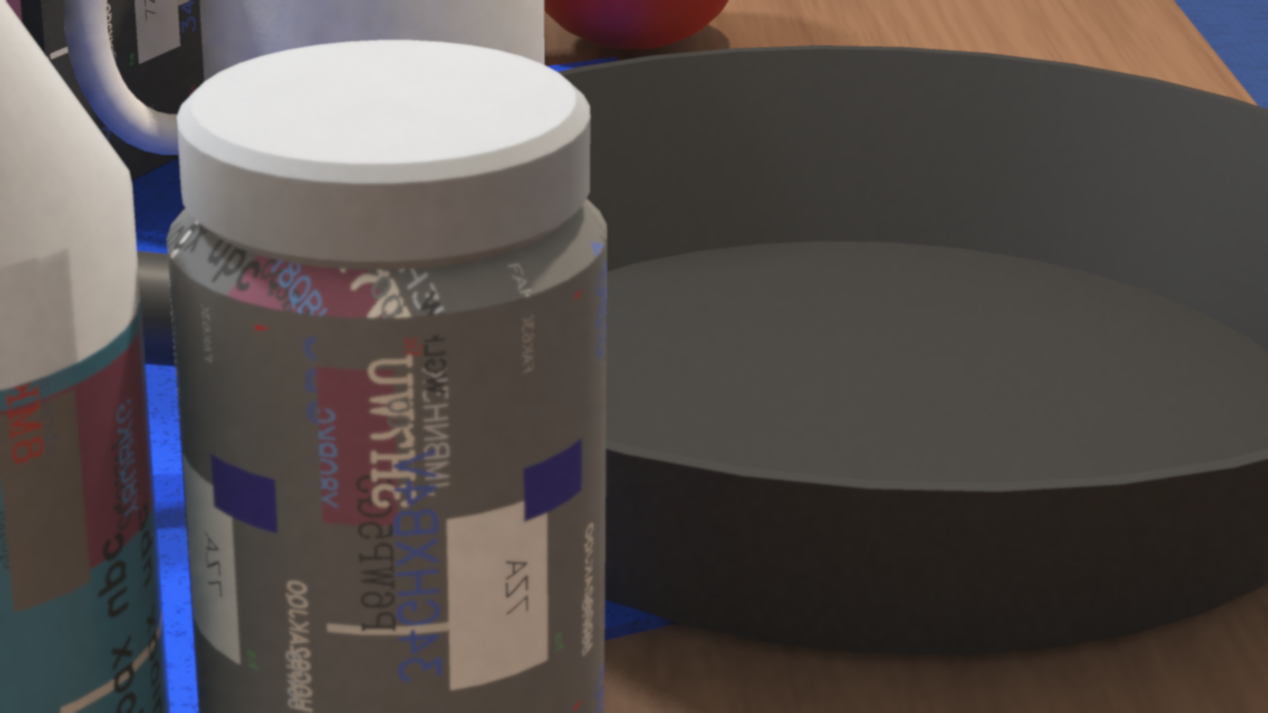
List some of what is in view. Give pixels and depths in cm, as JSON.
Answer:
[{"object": "pan", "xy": [922, 346], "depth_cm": 58.5}]

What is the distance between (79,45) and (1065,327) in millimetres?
238

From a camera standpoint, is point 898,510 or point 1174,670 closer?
point 898,510

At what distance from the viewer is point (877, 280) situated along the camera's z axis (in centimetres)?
61.9

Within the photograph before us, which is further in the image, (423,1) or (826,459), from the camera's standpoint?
(423,1)

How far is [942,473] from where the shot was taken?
52.8 cm

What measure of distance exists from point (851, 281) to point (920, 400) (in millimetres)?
66

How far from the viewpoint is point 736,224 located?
639 mm

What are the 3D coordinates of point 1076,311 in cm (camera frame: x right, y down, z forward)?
(10.1, -1.0, 60.4)

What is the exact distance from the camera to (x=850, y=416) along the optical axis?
552mm

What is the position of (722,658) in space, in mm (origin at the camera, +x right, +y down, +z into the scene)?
(16, 54, 475)

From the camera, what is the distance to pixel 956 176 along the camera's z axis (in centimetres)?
64.1

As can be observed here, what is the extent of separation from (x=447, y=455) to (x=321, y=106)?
0.170 feet

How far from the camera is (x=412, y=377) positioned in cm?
35.4

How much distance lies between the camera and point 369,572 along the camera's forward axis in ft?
1.20

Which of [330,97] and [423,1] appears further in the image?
[423,1]

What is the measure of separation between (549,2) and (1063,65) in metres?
0.19

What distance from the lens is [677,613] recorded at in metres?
0.48
